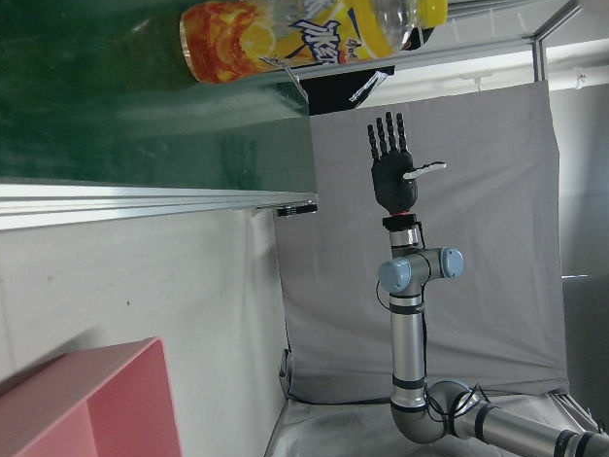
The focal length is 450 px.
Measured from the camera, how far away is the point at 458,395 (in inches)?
44.71

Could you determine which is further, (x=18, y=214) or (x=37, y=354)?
(x=37, y=354)

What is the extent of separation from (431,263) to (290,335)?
0.715 m

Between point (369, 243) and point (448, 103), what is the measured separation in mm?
519

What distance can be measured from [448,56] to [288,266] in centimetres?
87.6

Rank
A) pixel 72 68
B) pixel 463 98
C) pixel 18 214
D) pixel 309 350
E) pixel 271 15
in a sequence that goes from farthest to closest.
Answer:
pixel 309 350 → pixel 463 98 → pixel 271 15 → pixel 72 68 → pixel 18 214

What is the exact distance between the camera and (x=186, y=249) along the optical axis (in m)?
0.826

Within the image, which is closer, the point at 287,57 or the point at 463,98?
the point at 287,57

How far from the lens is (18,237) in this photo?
0.440 metres

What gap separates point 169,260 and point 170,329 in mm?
114

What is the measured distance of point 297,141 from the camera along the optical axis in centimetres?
100.4

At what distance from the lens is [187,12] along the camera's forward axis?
1.225 ft

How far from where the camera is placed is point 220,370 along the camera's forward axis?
93.2 centimetres

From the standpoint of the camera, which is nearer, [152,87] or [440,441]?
[152,87]

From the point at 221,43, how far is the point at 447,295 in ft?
4.289

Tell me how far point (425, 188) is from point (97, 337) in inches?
45.98

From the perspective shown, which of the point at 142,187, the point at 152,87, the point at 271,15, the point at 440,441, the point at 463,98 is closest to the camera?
the point at 142,187

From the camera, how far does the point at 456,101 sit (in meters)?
1.437

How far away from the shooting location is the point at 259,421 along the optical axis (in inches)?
45.81

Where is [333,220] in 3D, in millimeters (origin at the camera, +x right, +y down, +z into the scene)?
(99, -28, 1523)

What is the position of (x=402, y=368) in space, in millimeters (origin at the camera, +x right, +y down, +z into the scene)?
(233, 331, 1062)

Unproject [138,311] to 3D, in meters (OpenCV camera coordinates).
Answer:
(-0.238, 0.119, 0.643)

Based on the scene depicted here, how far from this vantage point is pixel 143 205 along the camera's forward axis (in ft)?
0.927
